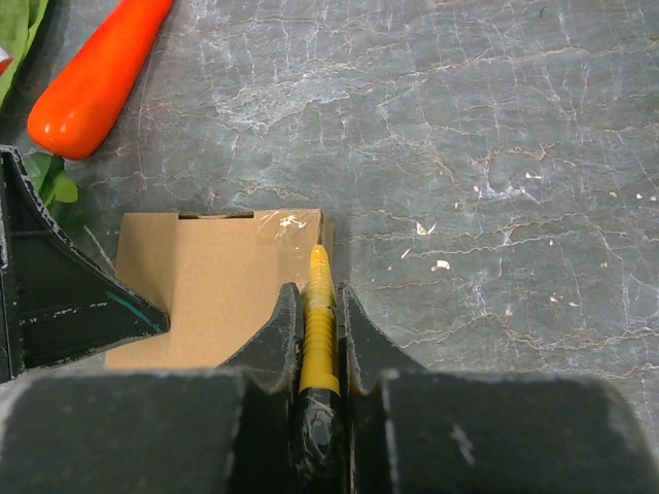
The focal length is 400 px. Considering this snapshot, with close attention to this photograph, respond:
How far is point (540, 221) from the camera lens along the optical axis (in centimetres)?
23.7

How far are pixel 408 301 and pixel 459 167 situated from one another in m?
0.089

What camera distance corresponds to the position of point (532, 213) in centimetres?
23.8

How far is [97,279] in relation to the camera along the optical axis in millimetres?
206

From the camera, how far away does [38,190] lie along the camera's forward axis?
270mm

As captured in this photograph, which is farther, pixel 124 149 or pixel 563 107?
pixel 124 149

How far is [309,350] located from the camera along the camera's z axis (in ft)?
0.336

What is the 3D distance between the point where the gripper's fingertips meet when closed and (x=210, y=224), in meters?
0.117

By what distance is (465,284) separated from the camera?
0.239 m

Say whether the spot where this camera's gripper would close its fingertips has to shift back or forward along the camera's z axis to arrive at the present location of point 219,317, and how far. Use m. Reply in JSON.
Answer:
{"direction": "forward", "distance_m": 0.080}

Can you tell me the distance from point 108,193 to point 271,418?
0.299 meters

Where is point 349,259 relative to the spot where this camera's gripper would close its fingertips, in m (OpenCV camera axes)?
(0.016, -0.011, 0.105)

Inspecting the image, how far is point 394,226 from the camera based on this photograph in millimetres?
252

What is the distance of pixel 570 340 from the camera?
0.733ft

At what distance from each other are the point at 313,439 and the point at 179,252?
0.187m

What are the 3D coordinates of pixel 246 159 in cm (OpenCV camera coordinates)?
(-5.6, -6.2, 27.9)

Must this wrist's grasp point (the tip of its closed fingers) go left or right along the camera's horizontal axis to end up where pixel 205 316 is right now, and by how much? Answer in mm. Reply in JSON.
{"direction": "left", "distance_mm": 68}

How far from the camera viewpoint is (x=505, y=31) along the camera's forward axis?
0.260 metres

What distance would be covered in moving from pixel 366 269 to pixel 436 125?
10.3 cm

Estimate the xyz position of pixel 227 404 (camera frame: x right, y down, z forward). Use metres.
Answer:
(-0.010, 0.015, 0.038)

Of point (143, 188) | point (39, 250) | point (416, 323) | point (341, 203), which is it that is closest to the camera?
point (39, 250)

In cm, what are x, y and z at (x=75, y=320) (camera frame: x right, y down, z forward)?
(-12.5, 3.6, 19.8)

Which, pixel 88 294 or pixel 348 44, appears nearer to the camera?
pixel 88 294

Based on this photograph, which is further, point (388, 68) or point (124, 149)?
point (124, 149)

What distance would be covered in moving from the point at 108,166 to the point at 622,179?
0.344 m

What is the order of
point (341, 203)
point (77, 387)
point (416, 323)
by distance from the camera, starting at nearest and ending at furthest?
point (77, 387) < point (416, 323) < point (341, 203)

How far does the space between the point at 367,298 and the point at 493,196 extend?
0.326 ft
